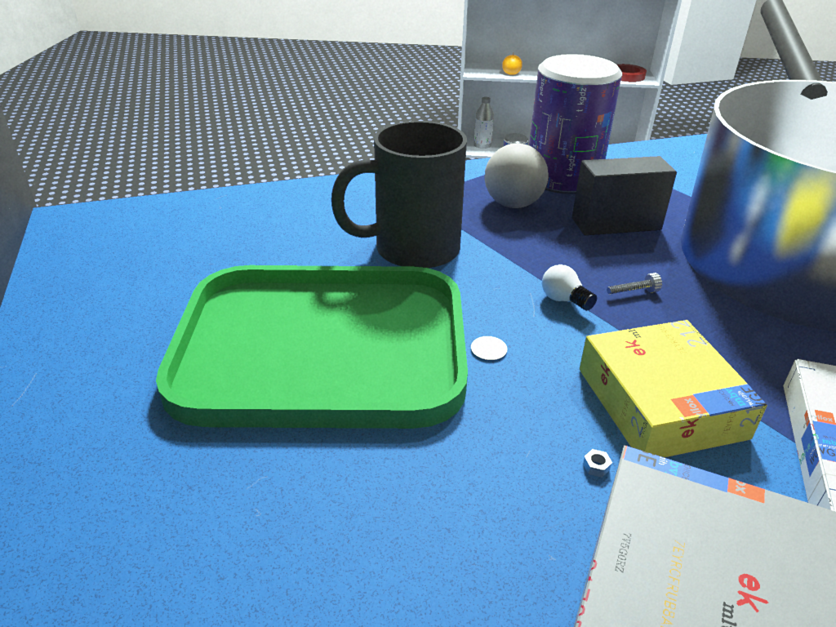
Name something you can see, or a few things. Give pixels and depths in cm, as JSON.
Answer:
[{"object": "mug", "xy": [411, 193], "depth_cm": 50.1}, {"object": "nut", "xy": [599, 459], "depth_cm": 38.2}]

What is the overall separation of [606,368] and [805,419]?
11.4cm

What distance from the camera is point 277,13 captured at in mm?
3452

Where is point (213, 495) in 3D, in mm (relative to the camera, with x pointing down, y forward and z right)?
(97, 362, -109)

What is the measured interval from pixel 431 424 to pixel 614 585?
0.534 ft

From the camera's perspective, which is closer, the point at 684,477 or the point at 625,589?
the point at 625,589

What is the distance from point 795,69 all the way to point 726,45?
9.103 feet

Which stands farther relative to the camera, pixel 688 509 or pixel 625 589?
pixel 688 509

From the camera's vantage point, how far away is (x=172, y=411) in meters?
0.40

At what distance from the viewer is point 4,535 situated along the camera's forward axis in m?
0.34

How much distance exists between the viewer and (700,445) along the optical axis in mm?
388

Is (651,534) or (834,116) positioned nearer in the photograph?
(651,534)

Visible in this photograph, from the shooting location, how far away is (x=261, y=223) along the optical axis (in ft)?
1.95

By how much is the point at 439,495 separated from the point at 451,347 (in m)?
0.12

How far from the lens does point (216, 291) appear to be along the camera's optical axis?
505mm

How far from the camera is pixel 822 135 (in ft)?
1.93

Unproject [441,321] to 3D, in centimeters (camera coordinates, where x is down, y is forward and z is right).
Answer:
(0.5, 48.1, 1.6)

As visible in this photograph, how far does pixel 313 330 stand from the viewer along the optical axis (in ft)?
1.54
